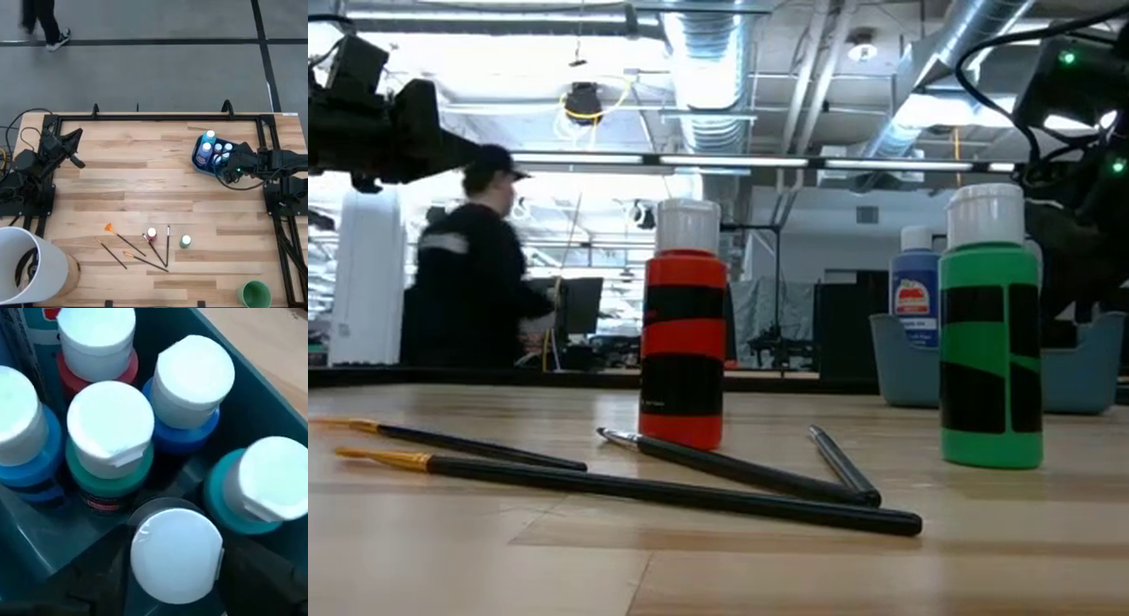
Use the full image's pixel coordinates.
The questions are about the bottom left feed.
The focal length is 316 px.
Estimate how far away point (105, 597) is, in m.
0.068
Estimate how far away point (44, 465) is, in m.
0.117
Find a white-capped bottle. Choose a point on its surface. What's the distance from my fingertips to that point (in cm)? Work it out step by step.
Where the fingertips would meet: pixel (173, 538), depth ≈ 10.9 cm
White-capped bottle: pixel (174, 554), depth ≈ 8.9 cm
Ahead = object depth - fingertip depth = 8.9 - 10.9 = -2.0 cm
Right of the fingertips ≈ -0.2 cm
Down from the fingertips ≈ 0.1 cm
Straight-line distance = √(ahead² + right² + down²) = √((-2.0)² + (-0.2)² + 0.1²) = 2.0 cm
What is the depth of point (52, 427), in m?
0.119
